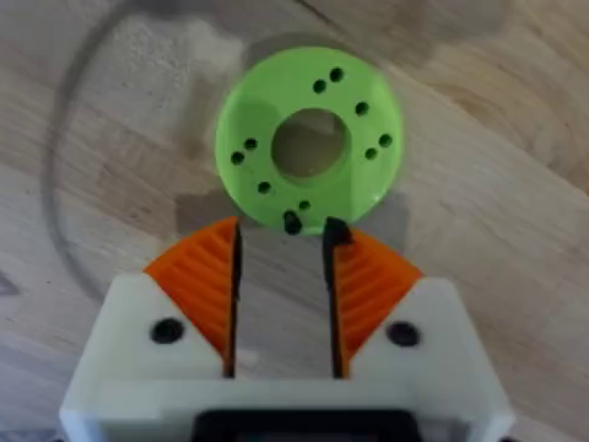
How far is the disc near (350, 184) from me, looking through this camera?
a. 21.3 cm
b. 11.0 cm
a
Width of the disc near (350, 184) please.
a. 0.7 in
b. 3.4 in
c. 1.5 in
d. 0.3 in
b
